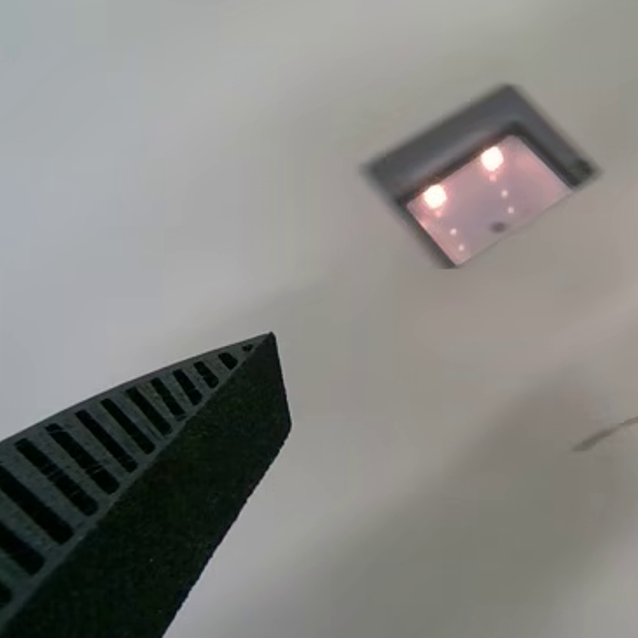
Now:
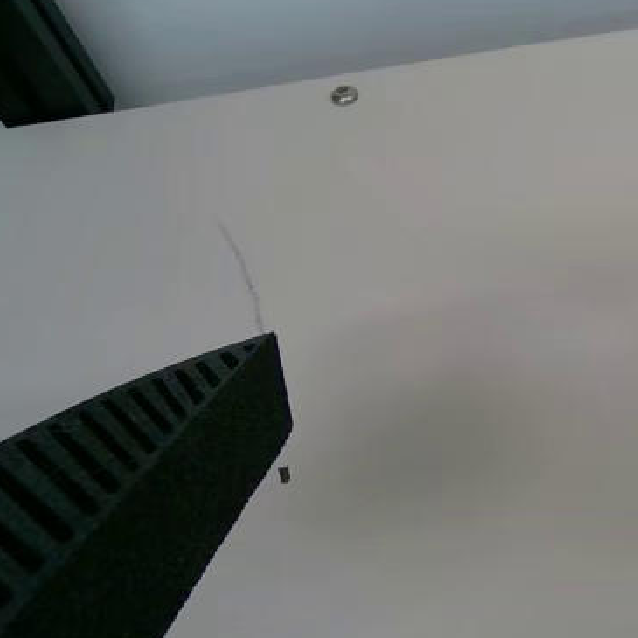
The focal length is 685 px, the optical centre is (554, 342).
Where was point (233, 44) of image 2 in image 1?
out of view
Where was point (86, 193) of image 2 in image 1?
out of view
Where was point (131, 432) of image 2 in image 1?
on the gripper
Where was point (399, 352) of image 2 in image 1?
out of view
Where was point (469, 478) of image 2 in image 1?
out of view
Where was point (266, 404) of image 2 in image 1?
on the gripper
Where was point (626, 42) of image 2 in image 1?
out of view
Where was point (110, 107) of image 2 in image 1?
out of view
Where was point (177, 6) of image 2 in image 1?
out of view
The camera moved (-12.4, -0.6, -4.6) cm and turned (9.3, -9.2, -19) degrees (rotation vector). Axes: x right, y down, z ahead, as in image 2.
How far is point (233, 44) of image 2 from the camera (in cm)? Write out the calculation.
Match in image 1: out of view, so can't triangulate
Depth by eye ≈ 38.0 cm
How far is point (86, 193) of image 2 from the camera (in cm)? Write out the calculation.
Match in image 1: out of view, so can't triangulate
Depth by eye ≈ 31.2 cm
